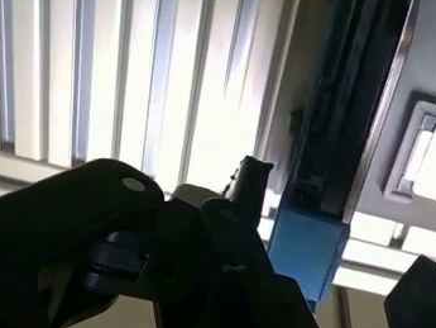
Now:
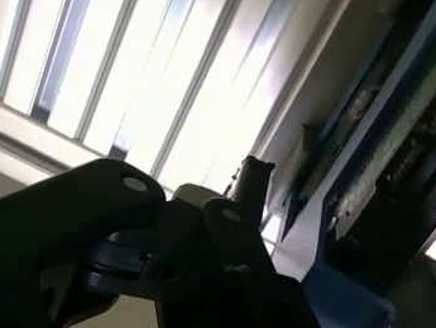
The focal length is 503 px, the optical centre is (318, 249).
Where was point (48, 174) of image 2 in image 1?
hidden
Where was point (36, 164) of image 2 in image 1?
hidden
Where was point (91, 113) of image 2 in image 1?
[117, 152]
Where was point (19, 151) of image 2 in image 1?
hidden
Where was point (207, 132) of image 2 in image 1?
[214, 141]
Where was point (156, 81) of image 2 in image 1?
[161, 111]
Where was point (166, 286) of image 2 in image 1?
on the gripper
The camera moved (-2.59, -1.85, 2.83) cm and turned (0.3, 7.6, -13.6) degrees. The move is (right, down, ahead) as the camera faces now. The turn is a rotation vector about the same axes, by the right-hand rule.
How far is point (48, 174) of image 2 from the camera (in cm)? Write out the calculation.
In image 1: hidden, so can't triangulate
Depth by eye ≈ 26.8 cm
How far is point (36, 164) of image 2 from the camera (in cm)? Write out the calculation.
In image 1: hidden, so can't triangulate
Depth by eye ≈ 26.7 cm
